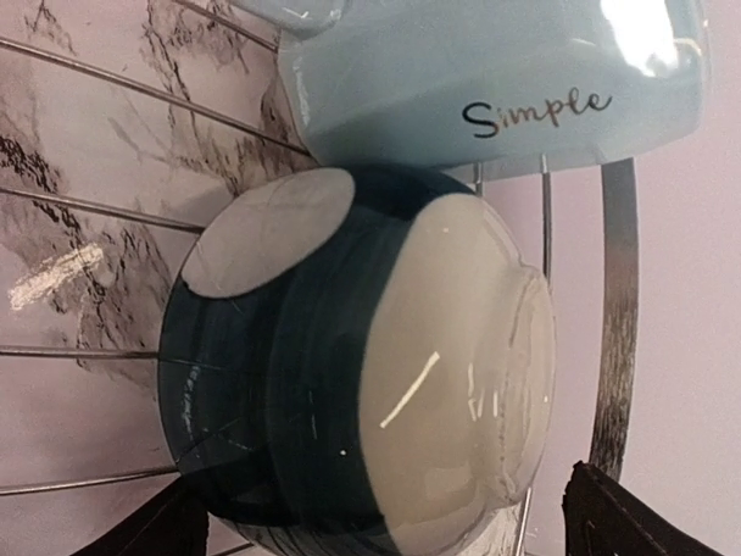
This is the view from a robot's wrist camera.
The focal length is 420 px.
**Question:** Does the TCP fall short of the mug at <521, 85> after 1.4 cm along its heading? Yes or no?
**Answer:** yes

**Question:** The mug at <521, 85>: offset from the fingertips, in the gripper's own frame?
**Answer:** right by 30 mm, up by 92 mm and forward by 31 mm

